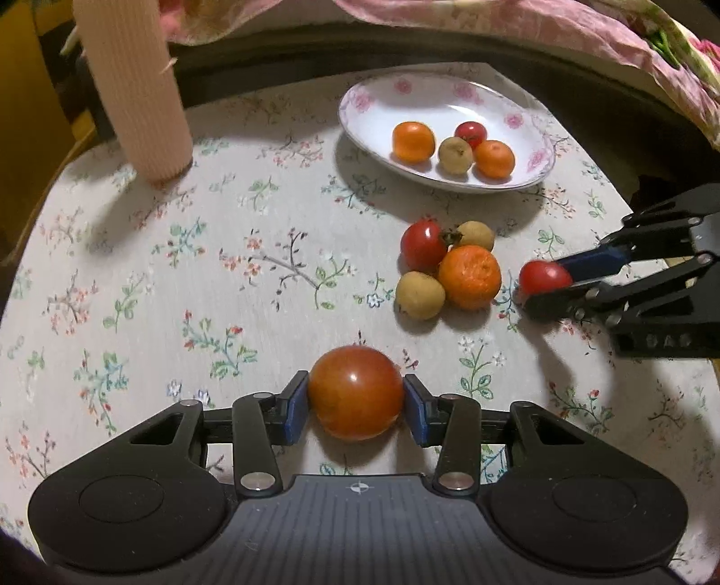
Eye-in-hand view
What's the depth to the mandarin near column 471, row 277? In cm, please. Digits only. 16.8
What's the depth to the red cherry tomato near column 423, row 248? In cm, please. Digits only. 18.2
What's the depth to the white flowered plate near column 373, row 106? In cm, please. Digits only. 26.2
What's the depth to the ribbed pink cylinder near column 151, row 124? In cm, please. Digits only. 18.5
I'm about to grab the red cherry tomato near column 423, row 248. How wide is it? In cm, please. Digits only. 2.5
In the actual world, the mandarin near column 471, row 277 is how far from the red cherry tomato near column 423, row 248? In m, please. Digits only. 0.032
